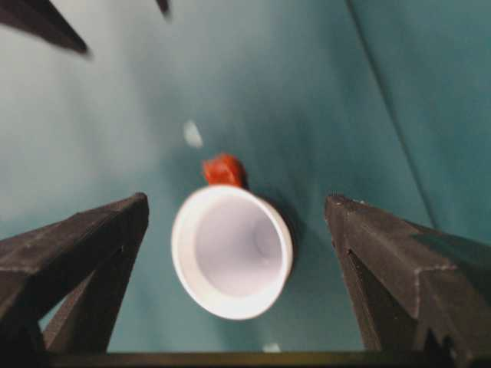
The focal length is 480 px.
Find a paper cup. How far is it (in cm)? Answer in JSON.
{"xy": [232, 251], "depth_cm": 35.6}
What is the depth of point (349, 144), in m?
0.38
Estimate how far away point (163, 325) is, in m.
0.40
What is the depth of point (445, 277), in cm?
6.7
